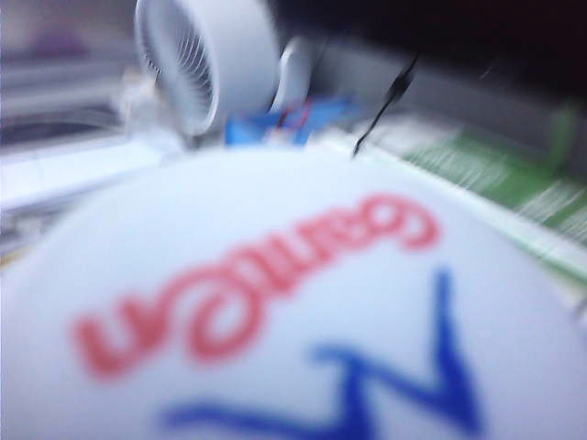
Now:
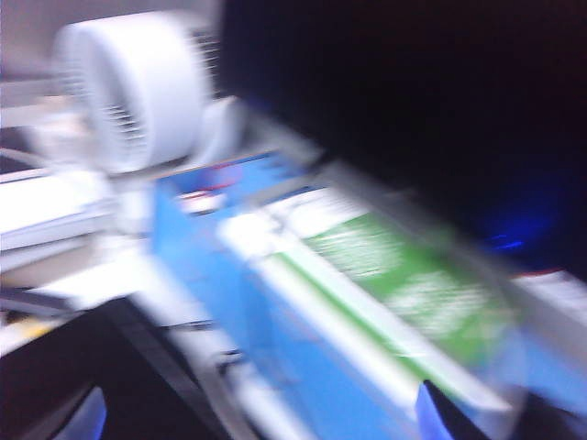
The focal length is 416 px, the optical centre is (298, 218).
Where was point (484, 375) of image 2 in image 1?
out of view
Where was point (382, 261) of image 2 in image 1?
[494, 173]
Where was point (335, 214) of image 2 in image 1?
[429, 133]
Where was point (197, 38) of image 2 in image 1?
out of view
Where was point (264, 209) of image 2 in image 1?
[347, 131]
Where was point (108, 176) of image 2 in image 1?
[188, 137]
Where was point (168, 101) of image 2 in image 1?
[240, 42]
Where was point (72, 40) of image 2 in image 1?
out of view
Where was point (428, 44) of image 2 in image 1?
out of view
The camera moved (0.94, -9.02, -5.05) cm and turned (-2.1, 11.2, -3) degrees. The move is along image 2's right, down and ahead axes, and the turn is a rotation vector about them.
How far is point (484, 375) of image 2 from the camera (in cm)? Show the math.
Same point in image 1: out of view, so can't triangulate
Depth ≈ 34.5 cm
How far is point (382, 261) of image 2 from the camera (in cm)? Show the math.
Same point in image 1: (494, 173)
Lens distortion: small
Without the rotation = (494, 173) rotated by (2.1, -11.2, 3) degrees = (405, 169)
Parallax in y = 169 − 261 = -92 px
Pixels from centre = 169 − 218 = -49 px
Depth = (focal length × move down − pixels from centre × move ahead) / parallax = (416 × (-9.02) − (-49) × (-5.05)) / (-92) = (-3752.32 − 247.45) / (-92) = -3999.77 / (-92) = 43.5 cm
